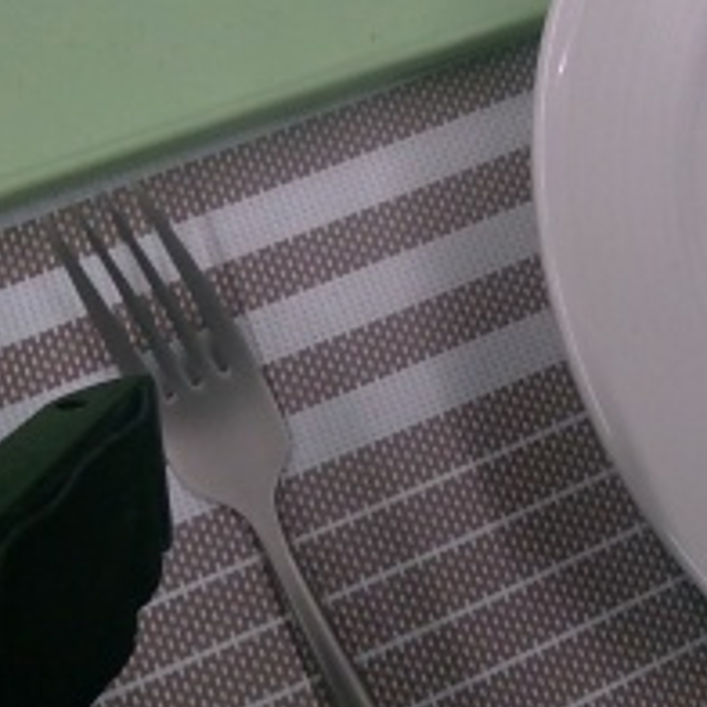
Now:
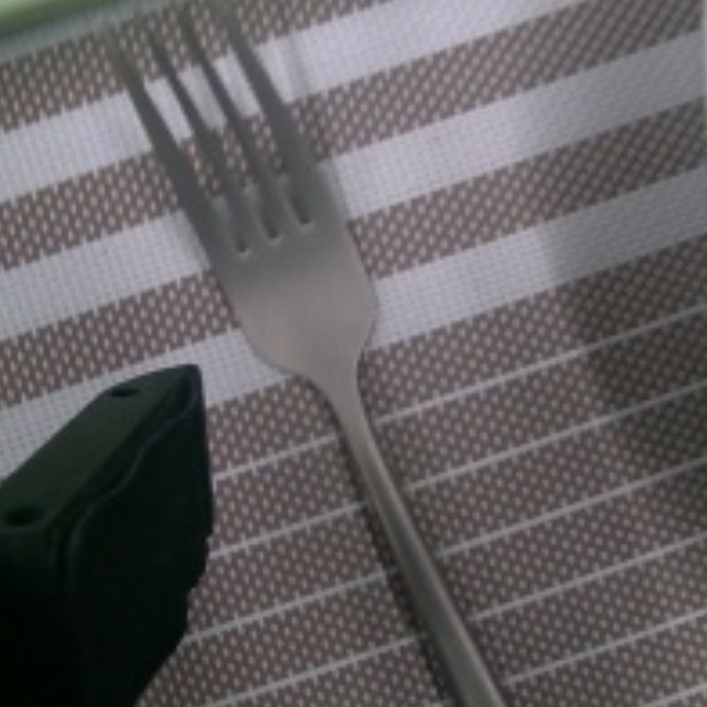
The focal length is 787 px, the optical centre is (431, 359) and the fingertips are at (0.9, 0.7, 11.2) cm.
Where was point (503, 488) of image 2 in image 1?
[412, 593]
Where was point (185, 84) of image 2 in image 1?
[115, 258]
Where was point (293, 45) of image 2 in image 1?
[209, 221]
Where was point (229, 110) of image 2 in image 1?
[153, 278]
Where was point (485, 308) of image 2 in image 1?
[385, 434]
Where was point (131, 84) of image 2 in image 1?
[68, 260]
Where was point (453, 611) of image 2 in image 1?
out of view
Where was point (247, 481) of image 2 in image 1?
[178, 604]
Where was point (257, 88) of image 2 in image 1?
[178, 258]
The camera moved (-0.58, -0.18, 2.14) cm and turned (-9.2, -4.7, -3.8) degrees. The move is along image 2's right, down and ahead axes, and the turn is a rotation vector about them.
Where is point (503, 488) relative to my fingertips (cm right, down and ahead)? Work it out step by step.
Same point in image 1: (412, 593)
Lens distortion: small
Without the rotation = (412, 593) rotated by (9.2, 4.7, 3.8) degrees = (465, 461)
Shift in x = 465 - 503 = -38 px
Pixels from centre = 465 - 431 = 34 px
Depth = (focal length × move right - pixels from centre × move ahead) / shift = (787 × (-0.58) - 34 × 2.14) / (-38) = (-456.46 - 72.76) / (-38) = -529.22 / (-38) = 13.9 cm
Right of the camera = (x - centre x) × depth / focal length = (503 - 431) × 13.9 / 787 = 1.3 cm
Down from the camera = (y - centre y) × depth / focal length = (488 - 359) × 13.9 / 787 = 2.3 cm
Offset = (right, down, depth) - fingertips = (1.3, 2.3, 13.9) - (0.9, 0.7, 11.2) = (0.4, 1.6, 2.7) cm
Between the fingers? no
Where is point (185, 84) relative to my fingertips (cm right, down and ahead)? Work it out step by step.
Same point in image 1: (115, 258)
Lens distortion: small
Without the rotation = (115, 258) rotated by (9.2, 4.7, 3.8) degrees = (190, 112)
Shift in y = 112 - 84 = 28 px
Pixels from centre = 112 - 359 = -247 px
Depth = (focal length × move down - pixels from centre × move ahead) / shift = (787 × (-0.18) - (-247) × 2.14) / 28 = (-141.66 - (-528.58)) / 28 = 386.92 / 28 = 13.8 cm
Right of the camera = (x - centre x) × depth / focal length = (185 - 431) × 13.8 / 787 = -4.3 cm
Down from the camera = (y - centre y) × depth / focal length = (84 - 359) × 13.8 / 787 = -4.8 cm
Offset = (right, down, depth) - fingertips = (-4.3, -4.8, 13.8) - (0.9, 0.7, 11.2) = (-5.2, -5.5, 2.6) cm
Between the fingers? no
